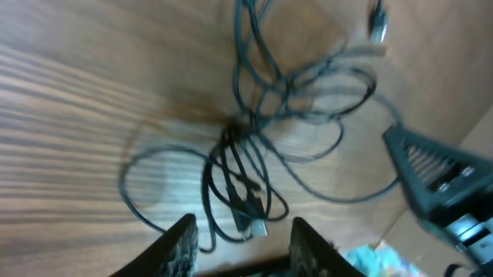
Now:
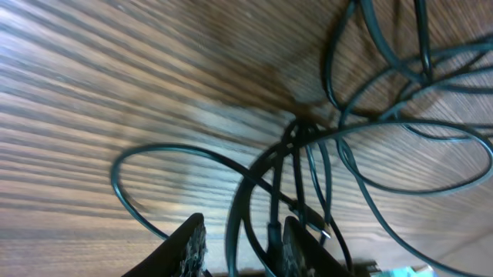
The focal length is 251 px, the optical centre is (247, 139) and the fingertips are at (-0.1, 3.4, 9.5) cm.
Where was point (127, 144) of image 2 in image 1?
[126, 161]
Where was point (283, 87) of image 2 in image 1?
[216, 108]
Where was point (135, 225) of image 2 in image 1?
[135, 226]
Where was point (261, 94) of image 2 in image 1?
[203, 114]
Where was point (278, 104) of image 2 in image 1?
[215, 119]
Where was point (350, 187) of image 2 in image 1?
[284, 172]
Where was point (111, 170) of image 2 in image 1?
[118, 182]
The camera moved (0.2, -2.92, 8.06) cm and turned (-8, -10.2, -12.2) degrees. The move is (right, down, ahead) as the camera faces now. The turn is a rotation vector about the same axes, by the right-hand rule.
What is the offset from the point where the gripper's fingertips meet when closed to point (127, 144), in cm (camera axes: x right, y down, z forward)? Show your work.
Same point in image 1: (126, 161)
Lens distortion: small
Corrected for the turn = (126, 161) rotated by (8, 10.2, 12.2) degrees = (178, 106)
Shift in x = 178 - 127 = 51 px
Pixels from centre = 178 - 247 = -69 px
Depth = (focal length * move right - pixels from centre * move ahead) / shift = (251 * 0.2 - (-69) * 8.06) / 51 = (50.2 - (-556.14)) / 51 = 606.34 / 51 = 11.9 cm
Right of the camera = (x - centre x) * depth / focal length = (127 - 247) * 11.9 / 251 = -5.7 cm
Down from the camera = (y - centre y) * depth / focal length = (144 - 139) * 11.9 / 251 = 0.2 cm
From the fingertips = (right, down, depth) - fingertips = (-5.7, 0.2, 11.9) - (-0.1, 3.4, 9.5) = (-5.6, -3.2, 2.4) cm
Would the fingertips close on that exact spot? no
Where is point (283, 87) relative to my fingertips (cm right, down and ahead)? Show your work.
Same point in image 1: (216, 108)
Lens distortion: small
Corrected for the turn = (216, 108) rotated by (8, 10.2, 12.2) degrees = (272, 71)
Shift in y = 71 - 87 = -16 px
Pixels from centre = 71 - 139 = -68 px
Depth = (focal length * move down - pixels from centre * move ahead) / shift = (251 * (-2.92) - (-68) * 8.06) / (-16) = (-732.92 - (-548.08)) / (-16) = -184.84 / (-16) = 11.6 cm
Right of the camera = (x - centre x) * depth / focal length = (283 - 247) * 11.6 / 251 = 1.7 cm
Down from the camera = (y - centre y) * depth / focal length = (87 - 139) * 11.6 / 251 = -2.4 cm
From the fingertips = (right, down, depth) - fingertips = (1.7, -2.4, 11.6) - (-0.1, 3.4, 9.5) = (1.8, -5.8, 2.1) cm
Would the fingertips close on that exact spot? no
